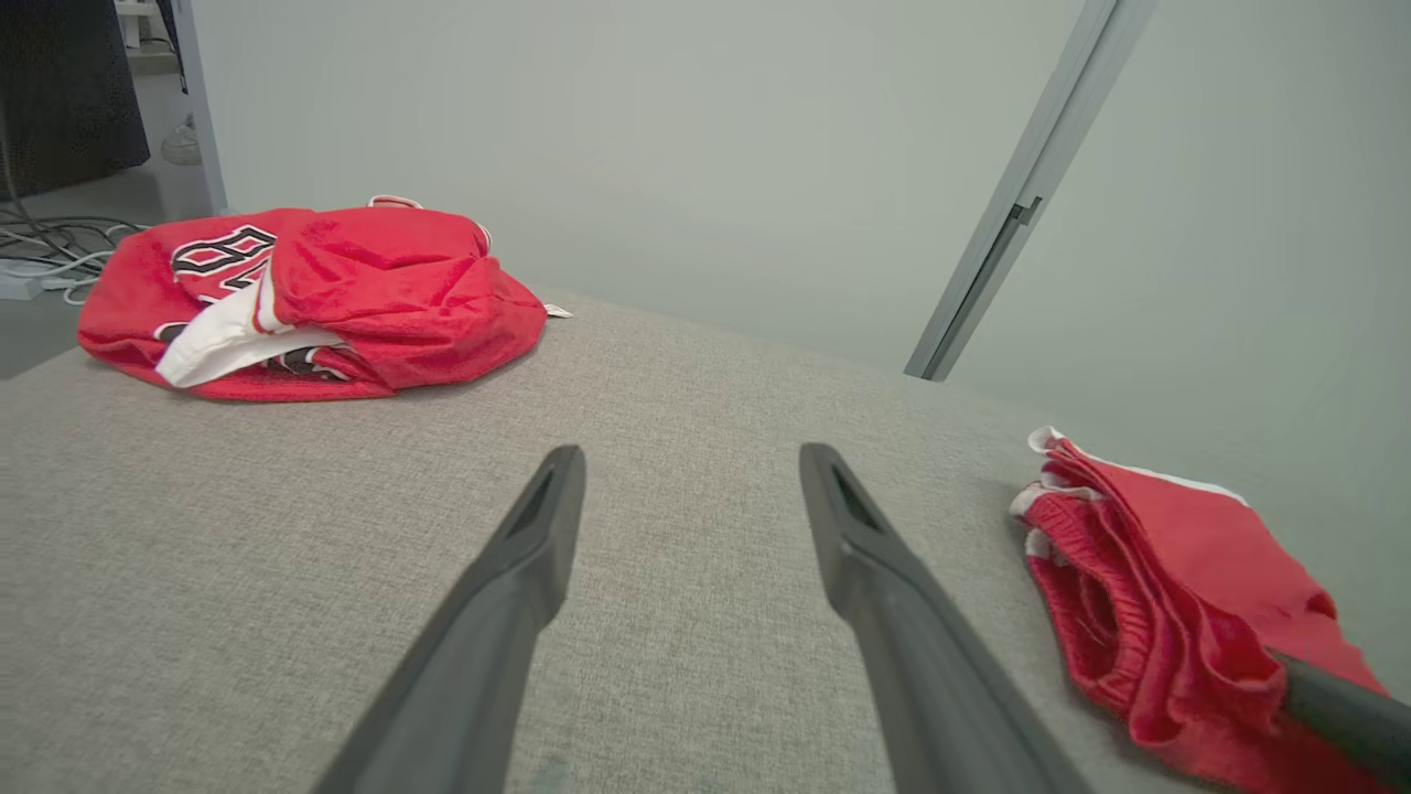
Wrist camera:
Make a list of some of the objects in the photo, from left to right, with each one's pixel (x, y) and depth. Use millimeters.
- folded red cloth: [387, 296]; 266 mm
- folded red cloth: [1165, 597]; 206 mm

